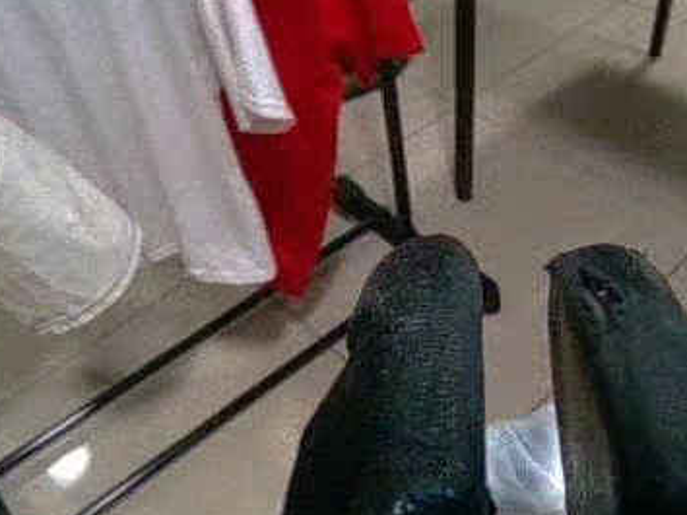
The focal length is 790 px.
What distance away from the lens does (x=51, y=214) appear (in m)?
0.621

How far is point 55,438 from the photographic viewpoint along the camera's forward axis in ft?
3.326

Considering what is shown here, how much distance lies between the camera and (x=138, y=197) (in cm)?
77.2

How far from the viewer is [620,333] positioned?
0.072 meters

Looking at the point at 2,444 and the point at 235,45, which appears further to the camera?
the point at 2,444

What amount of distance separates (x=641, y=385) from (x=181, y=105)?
680mm

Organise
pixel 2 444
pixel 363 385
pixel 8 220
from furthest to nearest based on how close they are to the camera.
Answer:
pixel 2 444 > pixel 8 220 > pixel 363 385

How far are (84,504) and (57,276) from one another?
16.64 inches

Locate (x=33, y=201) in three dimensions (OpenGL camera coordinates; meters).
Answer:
(-0.224, 0.042, -0.608)

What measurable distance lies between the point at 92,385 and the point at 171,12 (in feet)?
1.886

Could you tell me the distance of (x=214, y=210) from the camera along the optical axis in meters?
0.786

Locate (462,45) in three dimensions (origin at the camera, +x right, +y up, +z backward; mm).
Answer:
(156, 276, -1009)

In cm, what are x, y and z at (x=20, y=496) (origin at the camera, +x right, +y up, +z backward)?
(-36.9, -27.5, -98.4)

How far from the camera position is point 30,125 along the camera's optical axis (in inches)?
28.57

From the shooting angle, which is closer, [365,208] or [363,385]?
[363,385]

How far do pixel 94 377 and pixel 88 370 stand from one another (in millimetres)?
16

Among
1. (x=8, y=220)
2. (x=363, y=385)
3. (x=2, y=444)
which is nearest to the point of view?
(x=363, y=385)

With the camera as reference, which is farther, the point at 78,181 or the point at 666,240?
the point at 666,240

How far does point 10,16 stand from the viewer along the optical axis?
2.199 feet

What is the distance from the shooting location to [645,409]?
63 mm

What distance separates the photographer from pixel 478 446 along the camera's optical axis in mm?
65

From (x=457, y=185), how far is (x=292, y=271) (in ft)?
1.148

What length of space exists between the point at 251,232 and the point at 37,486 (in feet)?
1.412
